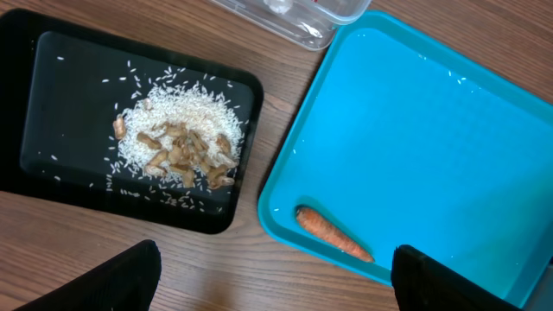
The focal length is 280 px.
The depth of the point at x=104, y=238 is 35 cm.
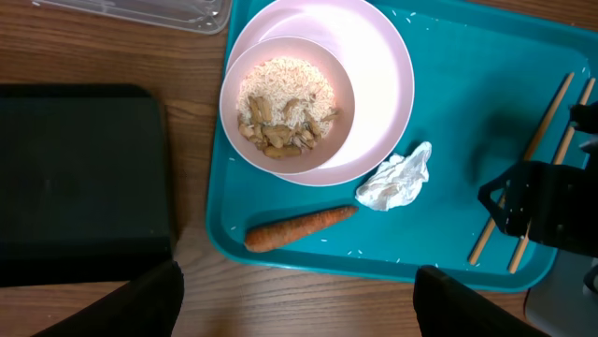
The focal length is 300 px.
The depth of the point at x=402, y=149 is 33 cm.
